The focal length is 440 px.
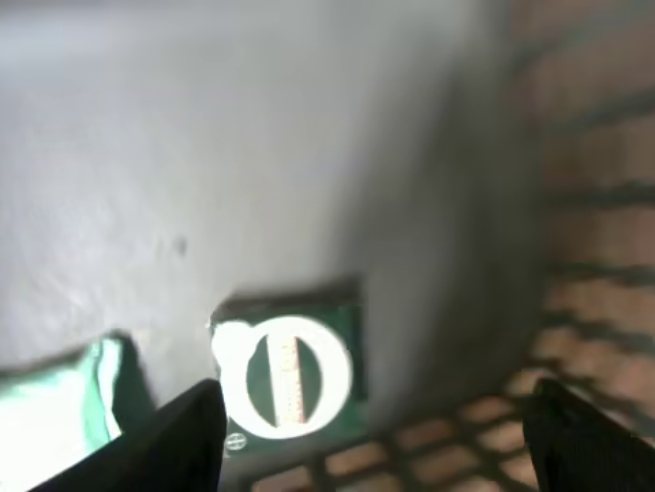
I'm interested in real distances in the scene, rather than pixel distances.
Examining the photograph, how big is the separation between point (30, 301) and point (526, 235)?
0.243m

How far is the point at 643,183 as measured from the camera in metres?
0.157

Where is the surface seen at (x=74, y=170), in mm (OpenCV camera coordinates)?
(-112, -34, 209)

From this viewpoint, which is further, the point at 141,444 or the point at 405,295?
the point at 405,295

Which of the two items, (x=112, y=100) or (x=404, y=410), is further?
(x=404, y=410)

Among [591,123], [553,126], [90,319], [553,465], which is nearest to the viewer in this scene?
[553,465]

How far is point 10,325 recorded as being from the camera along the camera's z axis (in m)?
0.211

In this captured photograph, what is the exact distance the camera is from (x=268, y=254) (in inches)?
8.80

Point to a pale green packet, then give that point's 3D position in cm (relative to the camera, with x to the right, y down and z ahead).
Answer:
(27, 409), at (-12.0, 6.6, 19.0)

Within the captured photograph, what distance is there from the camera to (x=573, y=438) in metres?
0.066

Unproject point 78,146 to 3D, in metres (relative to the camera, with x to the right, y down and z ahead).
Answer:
(-0.110, -0.044, 0.208)

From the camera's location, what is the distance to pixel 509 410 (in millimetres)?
222

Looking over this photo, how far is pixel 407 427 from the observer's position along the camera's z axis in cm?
23.0

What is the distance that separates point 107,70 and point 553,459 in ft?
0.730

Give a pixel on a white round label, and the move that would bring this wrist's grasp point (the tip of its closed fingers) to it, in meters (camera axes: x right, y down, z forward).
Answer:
(289,376), offset (-0.025, 0.026, 0.113)

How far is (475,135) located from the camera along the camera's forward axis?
228 millimetres

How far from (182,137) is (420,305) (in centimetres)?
14.5

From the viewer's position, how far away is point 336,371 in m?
0.213

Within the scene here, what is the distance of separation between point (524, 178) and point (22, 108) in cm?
23.4
